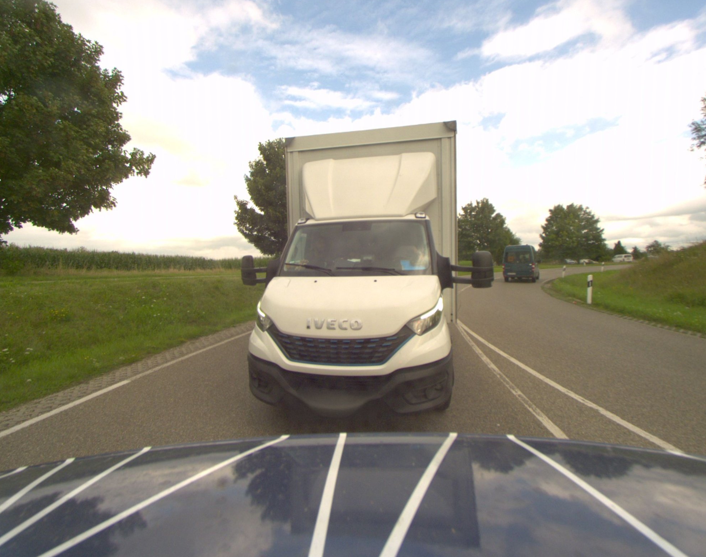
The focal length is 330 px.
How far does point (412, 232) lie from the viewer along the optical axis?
3869 millimetres

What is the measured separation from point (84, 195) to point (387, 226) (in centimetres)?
1432

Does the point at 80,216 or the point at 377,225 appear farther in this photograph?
the point at 80,216

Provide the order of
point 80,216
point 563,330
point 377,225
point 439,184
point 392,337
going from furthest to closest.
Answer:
point 80,216, point 563,330, point 439,184, point 377,225, point 392,337

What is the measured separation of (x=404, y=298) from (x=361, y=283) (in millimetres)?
513

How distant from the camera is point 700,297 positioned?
11967 millimetres

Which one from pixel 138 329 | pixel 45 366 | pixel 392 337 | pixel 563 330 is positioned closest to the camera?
pixel 392 337

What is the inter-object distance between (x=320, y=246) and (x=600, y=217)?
6975 centimetres

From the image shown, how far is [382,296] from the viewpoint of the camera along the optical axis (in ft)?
10.4

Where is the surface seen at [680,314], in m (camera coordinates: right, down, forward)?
(10.16, 1.09, 10.49)

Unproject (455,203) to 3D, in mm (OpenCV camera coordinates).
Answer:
(1441, -1058, 4613)

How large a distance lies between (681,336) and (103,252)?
116ft

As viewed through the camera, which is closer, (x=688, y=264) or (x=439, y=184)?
(x=439, y=184)

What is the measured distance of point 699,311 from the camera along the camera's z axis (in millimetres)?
11104

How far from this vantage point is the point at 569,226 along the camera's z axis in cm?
5715

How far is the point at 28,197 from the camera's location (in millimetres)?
9905

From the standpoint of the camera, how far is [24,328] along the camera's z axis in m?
6.18

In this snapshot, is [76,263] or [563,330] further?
[76,263]

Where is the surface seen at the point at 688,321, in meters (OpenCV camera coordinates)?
(9.41, 1.21, 9.50)

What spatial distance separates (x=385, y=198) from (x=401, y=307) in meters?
1.81

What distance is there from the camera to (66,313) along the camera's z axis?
706cm

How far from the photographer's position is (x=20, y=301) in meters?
6.71

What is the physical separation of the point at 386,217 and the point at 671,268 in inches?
752
